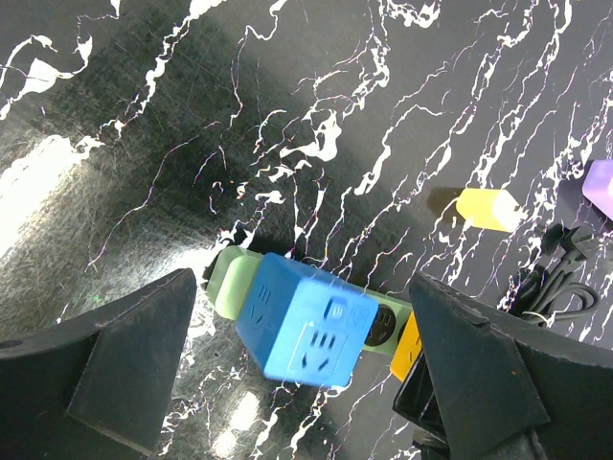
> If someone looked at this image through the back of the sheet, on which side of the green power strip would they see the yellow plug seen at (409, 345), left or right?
Left
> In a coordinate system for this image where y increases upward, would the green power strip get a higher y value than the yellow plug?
Yes
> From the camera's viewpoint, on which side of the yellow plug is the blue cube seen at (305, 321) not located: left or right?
Right
